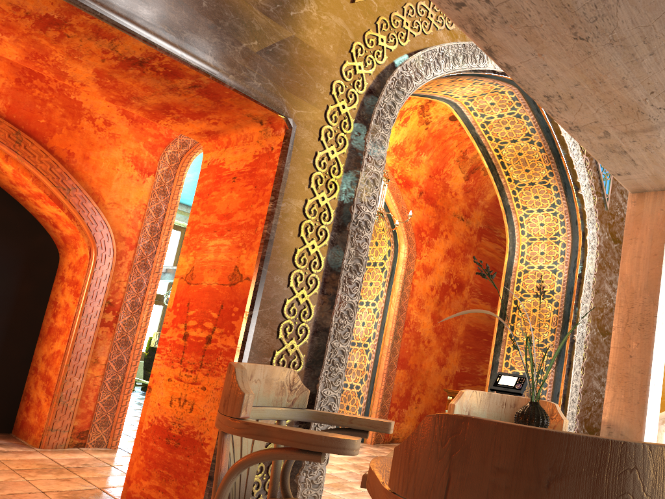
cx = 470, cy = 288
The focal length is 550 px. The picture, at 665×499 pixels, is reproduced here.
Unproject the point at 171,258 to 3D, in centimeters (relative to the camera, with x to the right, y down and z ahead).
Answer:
(-736, -77, 1381)

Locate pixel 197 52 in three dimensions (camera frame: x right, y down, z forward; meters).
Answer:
(-1.54, -1.34, 3.13)

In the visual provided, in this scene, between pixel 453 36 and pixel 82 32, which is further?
pixel 453 36

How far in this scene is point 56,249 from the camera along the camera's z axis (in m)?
5.98

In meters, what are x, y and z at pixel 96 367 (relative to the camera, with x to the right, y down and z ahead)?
(-3.73, 0.79, 5.60)

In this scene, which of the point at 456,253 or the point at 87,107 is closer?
the point at 87,107

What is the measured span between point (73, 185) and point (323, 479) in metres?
3.99

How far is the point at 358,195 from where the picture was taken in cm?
398

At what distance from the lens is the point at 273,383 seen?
225 cm

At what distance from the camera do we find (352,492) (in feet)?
17.4

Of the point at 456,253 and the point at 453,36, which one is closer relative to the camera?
the point at 453,36

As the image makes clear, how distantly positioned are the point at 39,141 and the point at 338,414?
4869 mm

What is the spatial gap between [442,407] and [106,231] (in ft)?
20.1

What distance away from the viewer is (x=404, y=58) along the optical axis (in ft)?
14.6

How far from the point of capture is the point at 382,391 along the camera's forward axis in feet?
28.5

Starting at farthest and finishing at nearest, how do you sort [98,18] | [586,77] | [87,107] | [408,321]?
1. [408,321]
2. [87,107]
3. [98,18]
4. [586,77]

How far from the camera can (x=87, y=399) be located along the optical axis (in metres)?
5.56

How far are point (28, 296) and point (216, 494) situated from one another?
562 cm

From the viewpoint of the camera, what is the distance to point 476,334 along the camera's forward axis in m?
10.8

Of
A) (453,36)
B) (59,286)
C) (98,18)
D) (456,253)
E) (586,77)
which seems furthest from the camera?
(456,253)

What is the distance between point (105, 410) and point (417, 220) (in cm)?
520

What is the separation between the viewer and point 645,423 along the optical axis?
3.02 m

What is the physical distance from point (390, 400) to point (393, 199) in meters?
3.22
